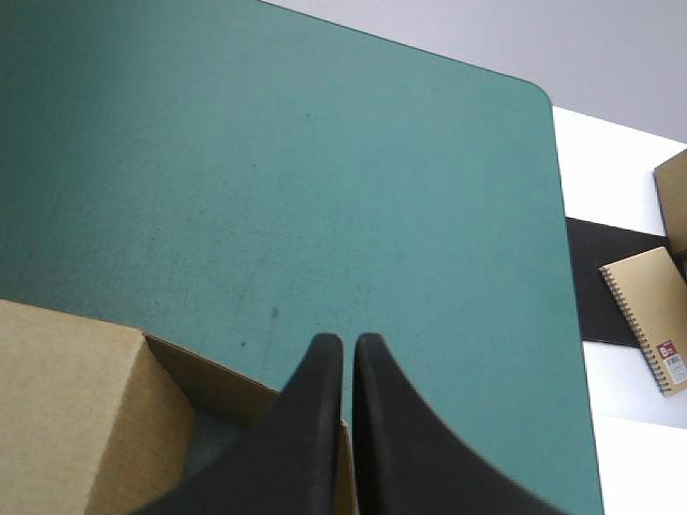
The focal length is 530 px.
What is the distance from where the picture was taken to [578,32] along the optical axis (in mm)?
857

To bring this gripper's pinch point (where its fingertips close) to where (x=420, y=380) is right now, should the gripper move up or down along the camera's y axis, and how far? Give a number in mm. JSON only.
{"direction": "down", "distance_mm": 100}

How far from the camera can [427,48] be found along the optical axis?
723 millimetres

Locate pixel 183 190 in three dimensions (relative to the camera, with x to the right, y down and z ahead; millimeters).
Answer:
(-143, -38, 477)

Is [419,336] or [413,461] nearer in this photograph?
[413,461]

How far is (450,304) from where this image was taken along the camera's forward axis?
1.691 ft

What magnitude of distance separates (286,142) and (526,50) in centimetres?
45.8

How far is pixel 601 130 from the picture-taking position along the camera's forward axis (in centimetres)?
83.4

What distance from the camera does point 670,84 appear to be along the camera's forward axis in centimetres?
89.8

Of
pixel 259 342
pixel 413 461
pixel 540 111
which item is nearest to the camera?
pixel 413 461

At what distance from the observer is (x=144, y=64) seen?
0.518 metres

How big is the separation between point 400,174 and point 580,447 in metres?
0.314

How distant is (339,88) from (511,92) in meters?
0.232

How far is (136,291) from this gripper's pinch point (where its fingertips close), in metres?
0.349

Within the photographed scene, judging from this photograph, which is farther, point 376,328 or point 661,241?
point 661,241

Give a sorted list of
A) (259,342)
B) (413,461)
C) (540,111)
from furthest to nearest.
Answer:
(540,111) > (259,342) > (413,461)

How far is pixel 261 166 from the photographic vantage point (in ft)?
1.681

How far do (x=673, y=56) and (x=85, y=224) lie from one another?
0.972 meters

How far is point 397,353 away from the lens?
477 millimetres

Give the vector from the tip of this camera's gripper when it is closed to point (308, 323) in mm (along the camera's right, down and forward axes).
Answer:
(-31, 48, 340)

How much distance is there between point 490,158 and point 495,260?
0.129 metres

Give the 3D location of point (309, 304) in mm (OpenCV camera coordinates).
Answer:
(-29, 64, 470)

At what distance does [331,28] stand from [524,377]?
1.421 ft

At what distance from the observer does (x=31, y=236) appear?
1.382 ft

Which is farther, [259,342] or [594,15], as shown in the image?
[594,15]

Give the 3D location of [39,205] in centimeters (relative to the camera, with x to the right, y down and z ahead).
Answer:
(-24.5, -2.2, 43.3)

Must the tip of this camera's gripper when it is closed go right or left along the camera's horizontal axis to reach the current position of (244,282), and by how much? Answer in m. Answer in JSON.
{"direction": "left", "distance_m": 0.086}
